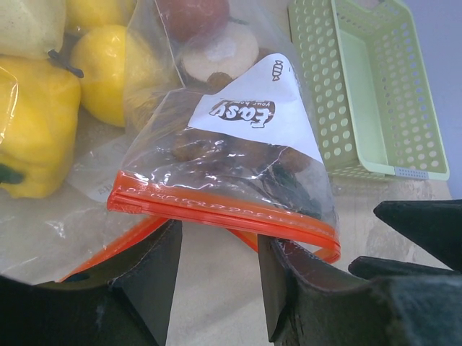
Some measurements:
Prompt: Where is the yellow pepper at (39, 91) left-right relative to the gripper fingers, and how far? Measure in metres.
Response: 0.107 metres left.

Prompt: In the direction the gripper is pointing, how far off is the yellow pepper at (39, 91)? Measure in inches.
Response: The yellow pepper at (39, 91) is 2.6 inches ahead.

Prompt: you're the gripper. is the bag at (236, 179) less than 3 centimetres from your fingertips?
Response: No.

